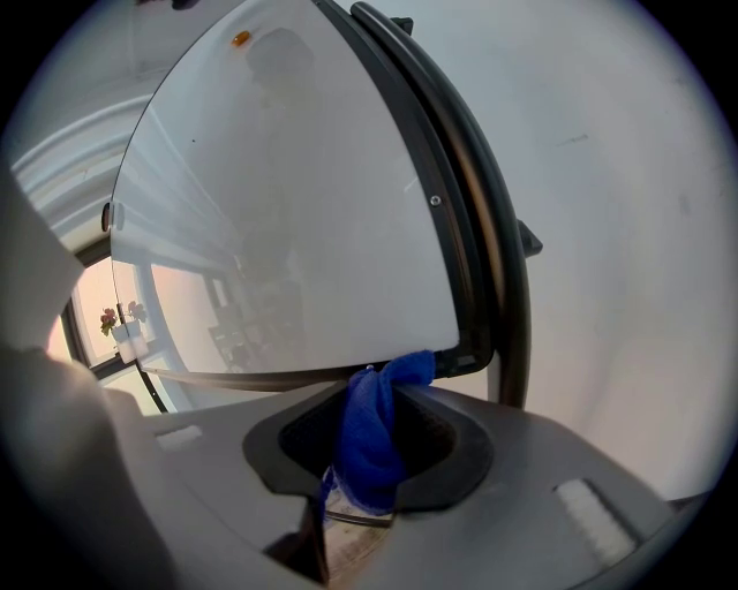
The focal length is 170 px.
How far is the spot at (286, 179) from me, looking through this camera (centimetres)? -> Looking through the camera, the spot at (286, 179) is about 9.4 centimetres away.
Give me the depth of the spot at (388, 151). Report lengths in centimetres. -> Measured from the camera, the spot at (388, 151) is 7.9 centimetres away.
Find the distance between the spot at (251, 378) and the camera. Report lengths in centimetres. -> Seen from the camera, the spot at (251, 378) lies at a depth of 13.7 centimetres.
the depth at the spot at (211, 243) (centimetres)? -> Looking through the camera, the spot at (211, 243) is about 11.8 centimetres away.
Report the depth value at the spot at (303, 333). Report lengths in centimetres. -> The depth of the spot at (303, 333) is 11.3 centimetres.
